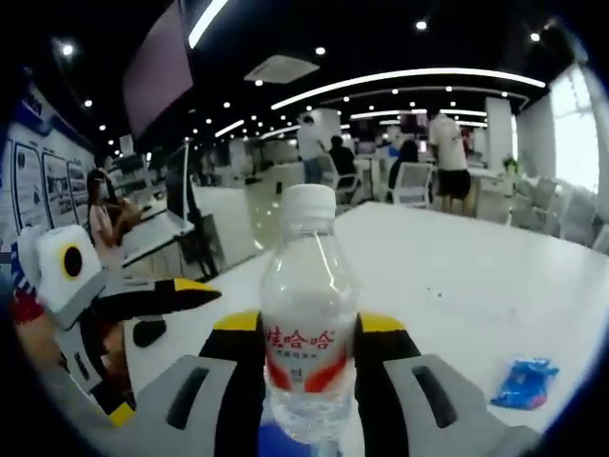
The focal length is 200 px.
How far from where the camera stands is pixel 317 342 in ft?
0.262

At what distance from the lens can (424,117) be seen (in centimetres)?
236.0

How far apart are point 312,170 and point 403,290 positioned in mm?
3186

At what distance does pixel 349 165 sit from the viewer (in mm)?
2723

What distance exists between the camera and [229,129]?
15.928 feet

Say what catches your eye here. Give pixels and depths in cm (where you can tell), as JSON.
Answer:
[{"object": "table", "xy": [458, 285], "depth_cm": 36.2}, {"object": "clear water bottle", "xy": [307, 285]}]

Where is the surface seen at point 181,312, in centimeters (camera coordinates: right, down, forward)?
(-30.2, 20.9, 37.6)

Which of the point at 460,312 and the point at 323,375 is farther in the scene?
the point at 460,312

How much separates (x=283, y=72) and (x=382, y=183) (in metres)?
2.859

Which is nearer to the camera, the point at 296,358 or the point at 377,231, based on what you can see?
the point at 296,358

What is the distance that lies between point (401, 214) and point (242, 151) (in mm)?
5259

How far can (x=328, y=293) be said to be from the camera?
85 millimetres

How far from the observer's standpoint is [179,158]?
1.660 feet

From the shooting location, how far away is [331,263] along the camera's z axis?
9.5cm

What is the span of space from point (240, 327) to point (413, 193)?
237.5 centimetres

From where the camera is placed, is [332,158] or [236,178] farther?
[236,178]

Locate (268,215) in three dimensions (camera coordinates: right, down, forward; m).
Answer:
(-0.745, -0.171, 3.728)

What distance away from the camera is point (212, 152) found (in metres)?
4.784
